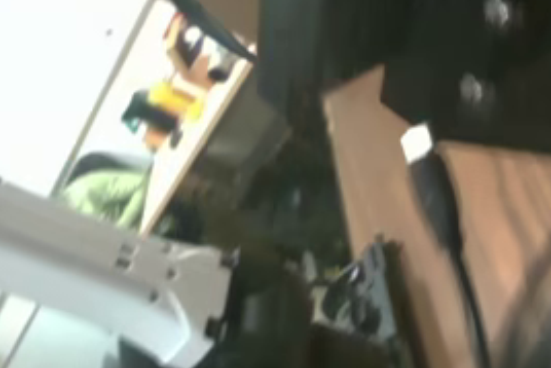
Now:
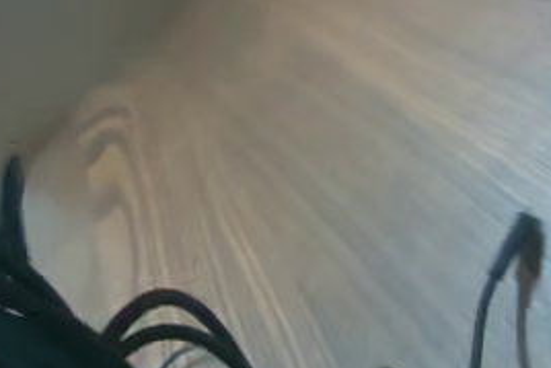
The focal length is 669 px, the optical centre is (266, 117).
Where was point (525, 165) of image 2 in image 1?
out of view
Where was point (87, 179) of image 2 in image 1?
hidden
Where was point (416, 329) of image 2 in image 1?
out of view
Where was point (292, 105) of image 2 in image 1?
out of view
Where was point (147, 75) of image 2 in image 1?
out of view
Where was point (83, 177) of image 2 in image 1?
hidden
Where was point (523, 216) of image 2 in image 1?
out of view
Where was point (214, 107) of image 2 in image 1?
out of view
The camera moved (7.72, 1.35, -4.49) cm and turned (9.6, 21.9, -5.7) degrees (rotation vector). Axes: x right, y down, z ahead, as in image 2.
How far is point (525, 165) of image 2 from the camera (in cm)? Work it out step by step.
In image 1: out of view, so can't triangulate
Depth by eye ≈ 32.8 cm
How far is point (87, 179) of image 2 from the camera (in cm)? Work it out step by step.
In image 1: hidden, so can't triangulate
Depth by eye ≈ 74.4 cm
